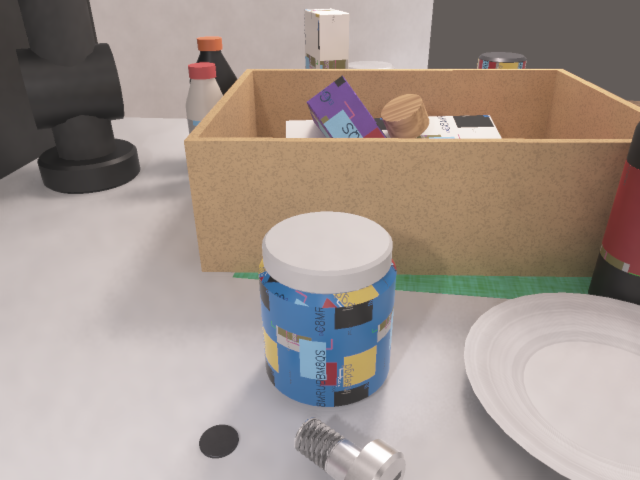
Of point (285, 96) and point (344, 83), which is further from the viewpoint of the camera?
point (285, 96)

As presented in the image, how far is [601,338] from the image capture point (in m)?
0.364

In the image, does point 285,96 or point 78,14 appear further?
point 285,96

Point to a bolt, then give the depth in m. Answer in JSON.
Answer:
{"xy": [347, 454], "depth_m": 0.254}

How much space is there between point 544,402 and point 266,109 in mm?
499

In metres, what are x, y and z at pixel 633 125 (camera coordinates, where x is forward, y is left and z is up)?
(0.473, -0.289, 0.105)

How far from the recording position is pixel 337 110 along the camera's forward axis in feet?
1.496

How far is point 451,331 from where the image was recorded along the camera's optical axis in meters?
0.382

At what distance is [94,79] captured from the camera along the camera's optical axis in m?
0.578

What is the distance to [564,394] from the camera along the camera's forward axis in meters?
0.320

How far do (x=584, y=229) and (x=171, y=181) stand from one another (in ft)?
1.533

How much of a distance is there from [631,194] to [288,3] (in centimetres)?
422.3

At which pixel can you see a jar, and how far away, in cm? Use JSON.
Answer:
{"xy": [327, 307], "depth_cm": 27.5}

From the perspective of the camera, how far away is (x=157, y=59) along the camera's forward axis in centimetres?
353.4

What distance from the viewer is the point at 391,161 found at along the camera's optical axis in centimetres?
40.1

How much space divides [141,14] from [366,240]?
359.9 centimetres

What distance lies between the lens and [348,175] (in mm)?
408

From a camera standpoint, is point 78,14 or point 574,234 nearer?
point 574,234

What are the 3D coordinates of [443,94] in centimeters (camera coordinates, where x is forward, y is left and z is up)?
(66.0, -15.9, 18.7)
